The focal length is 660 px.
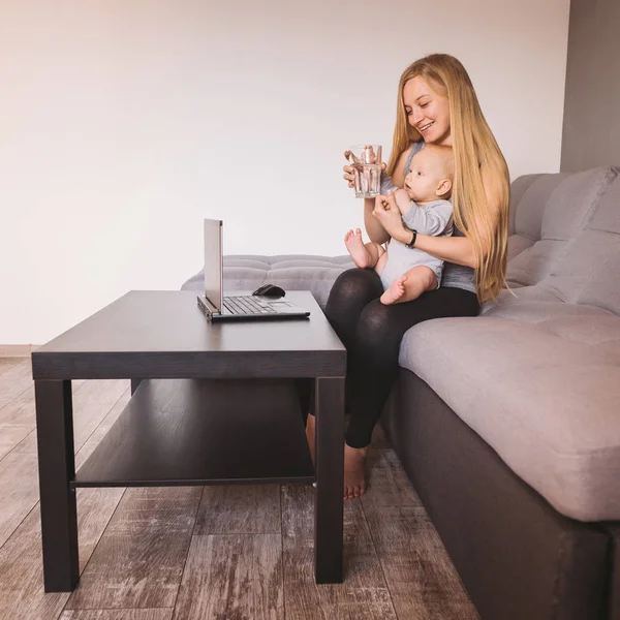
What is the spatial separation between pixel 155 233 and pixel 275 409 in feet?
6.25

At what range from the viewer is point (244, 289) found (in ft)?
7.27

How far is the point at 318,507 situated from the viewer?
122cm

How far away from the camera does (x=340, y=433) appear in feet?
3.95

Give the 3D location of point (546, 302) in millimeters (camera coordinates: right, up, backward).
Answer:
(649, 21, -1823)

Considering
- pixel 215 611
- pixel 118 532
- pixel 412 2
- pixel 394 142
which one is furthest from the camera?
pixel 412 2

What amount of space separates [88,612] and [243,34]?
2746 mm

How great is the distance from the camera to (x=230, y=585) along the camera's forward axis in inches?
49.4

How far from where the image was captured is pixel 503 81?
3.27 meters

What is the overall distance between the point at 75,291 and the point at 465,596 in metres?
2.66

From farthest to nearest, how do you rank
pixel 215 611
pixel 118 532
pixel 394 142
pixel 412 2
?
pixel 412 2, pixel 394 142, pixel 118 532, pixel 215 611

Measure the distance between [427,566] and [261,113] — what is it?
247 cm

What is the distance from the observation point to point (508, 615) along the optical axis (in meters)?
0.95

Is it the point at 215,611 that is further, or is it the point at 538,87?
the point at 538,87

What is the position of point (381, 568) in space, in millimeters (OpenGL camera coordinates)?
(143, -514, -1316)

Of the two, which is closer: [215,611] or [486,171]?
[215,611]

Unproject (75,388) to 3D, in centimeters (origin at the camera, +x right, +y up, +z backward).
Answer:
(-95, -32, -269)

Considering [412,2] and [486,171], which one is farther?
[412,2]

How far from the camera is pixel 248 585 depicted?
126cm

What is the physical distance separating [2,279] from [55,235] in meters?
0.35

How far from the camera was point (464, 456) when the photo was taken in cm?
116

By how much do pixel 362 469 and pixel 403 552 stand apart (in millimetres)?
305

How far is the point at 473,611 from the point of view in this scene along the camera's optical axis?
1.18m
